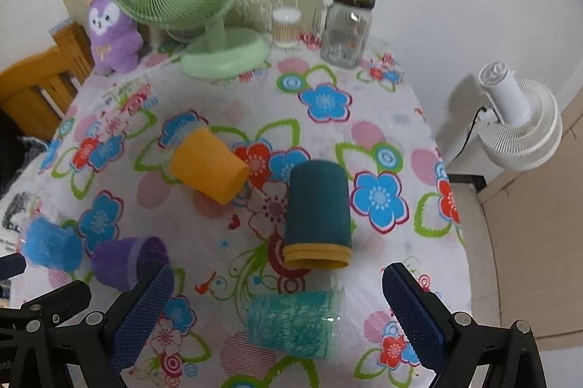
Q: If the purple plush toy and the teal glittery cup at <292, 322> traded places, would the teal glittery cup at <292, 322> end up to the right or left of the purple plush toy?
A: left
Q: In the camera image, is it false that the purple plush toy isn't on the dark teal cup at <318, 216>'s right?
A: no
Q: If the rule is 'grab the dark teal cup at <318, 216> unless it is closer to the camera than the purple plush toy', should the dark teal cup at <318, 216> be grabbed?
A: no
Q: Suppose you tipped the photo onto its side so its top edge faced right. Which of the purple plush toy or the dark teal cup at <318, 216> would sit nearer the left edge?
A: the dark teal cup
